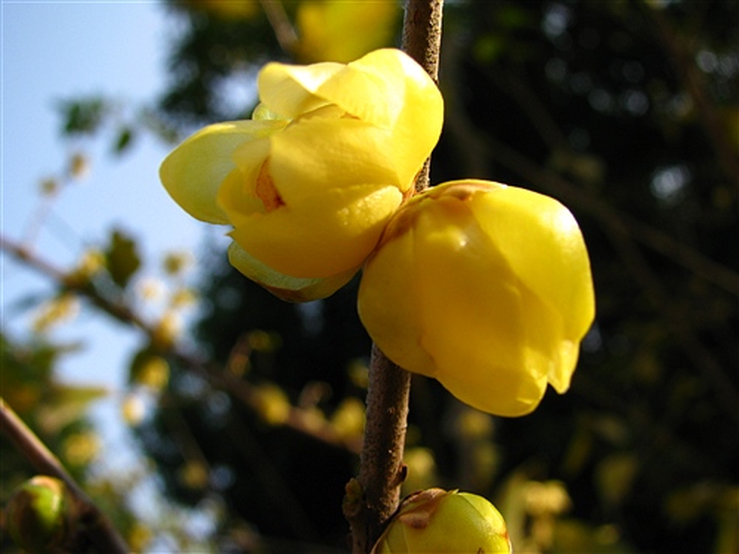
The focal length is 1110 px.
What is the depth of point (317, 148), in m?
0.078
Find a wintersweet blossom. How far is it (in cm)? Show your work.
Position in the image: (311, 167)
Opposite edges: (231, 232), (429, 79)
Size in pixels = √((429 - 231)² + (232 - 79)²) = 250 px
Real size ≈ 1.8 cm
Depth = focal length × real size / size in pixels = 1110 × 1.8 / 250 = 8.0 cm
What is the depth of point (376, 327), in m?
0.078
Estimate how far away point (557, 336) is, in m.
0.078
